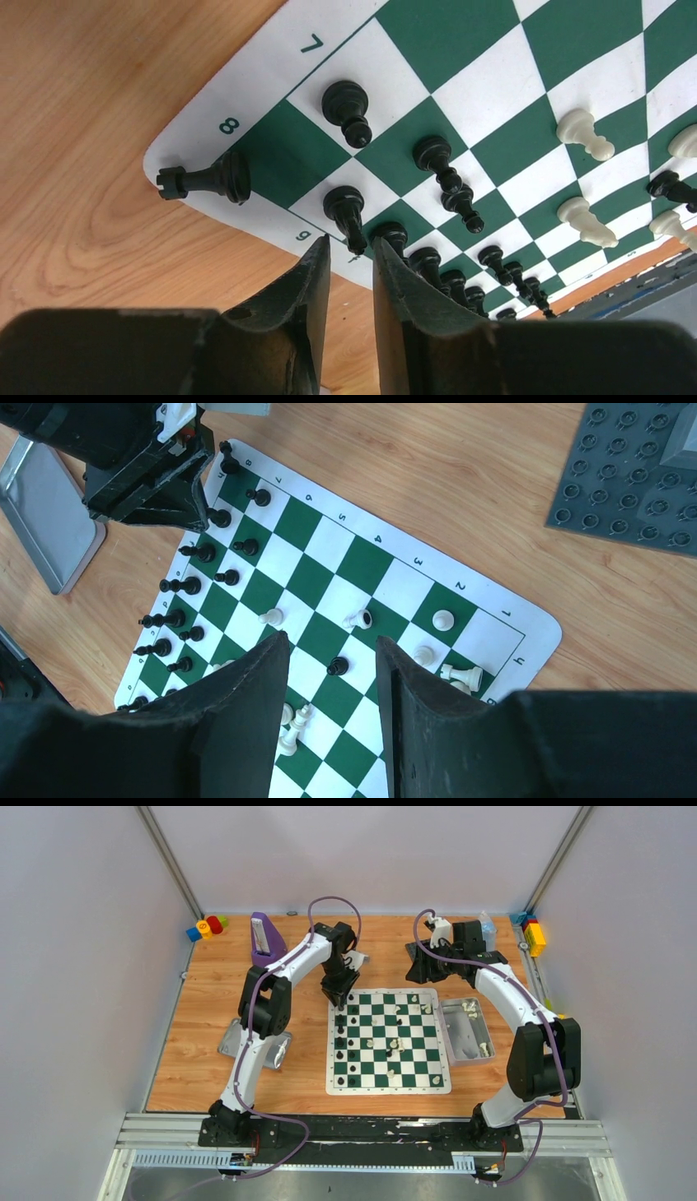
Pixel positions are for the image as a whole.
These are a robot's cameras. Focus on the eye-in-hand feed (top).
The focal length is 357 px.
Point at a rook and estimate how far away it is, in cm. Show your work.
Pixel: (205, 175)
Edges: (156, 178), (250, 178)
Span in pixels = 250 - 156 = 94 px
Actual span ≈ 2.9 cm
Distance from the camera = focal length * actual span / span in pixels = 357 * 2.9 / 94 = 11.0 cm
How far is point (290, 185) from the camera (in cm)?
14.3
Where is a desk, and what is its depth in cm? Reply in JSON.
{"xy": [82, 123], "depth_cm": 10.5}
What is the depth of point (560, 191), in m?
0.198
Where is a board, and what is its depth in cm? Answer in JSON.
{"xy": [246, 78], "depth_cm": 10.8}
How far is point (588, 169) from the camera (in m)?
0.190
